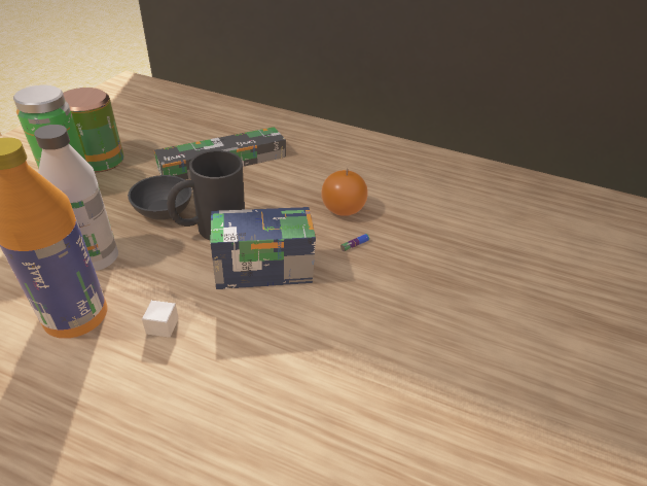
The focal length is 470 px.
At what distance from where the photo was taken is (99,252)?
22.45 inches

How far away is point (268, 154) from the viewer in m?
0.791

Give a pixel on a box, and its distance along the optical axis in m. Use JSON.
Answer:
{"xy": [262, 247], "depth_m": 0.540}

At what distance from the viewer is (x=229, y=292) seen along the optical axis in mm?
572

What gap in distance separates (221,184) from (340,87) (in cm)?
49.7

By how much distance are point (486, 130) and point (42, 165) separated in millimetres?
761

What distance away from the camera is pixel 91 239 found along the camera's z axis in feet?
1.814

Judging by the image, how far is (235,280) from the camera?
22.37 inches

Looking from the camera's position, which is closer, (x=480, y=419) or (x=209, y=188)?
(x=480, y=419)

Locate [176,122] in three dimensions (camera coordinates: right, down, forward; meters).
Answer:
(-0.275, -0.226, 0.877)

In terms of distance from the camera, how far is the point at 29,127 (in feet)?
1.958

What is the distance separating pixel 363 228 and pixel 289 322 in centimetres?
20.5

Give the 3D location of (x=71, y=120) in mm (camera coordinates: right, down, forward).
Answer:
(-337, -163, 626)

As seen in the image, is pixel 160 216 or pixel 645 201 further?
pixel 645 201

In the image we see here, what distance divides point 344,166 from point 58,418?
0.549m

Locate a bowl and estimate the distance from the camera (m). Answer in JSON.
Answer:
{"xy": [156, 197], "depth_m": 0.691}

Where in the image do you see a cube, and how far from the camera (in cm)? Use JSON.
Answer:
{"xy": [160, 318], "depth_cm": 50.2}

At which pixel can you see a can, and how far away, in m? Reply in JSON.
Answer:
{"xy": [96, 127], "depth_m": 0.691}

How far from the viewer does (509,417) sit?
0.474m

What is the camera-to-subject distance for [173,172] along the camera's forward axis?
722 millimetres

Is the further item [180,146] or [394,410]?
[180,146]
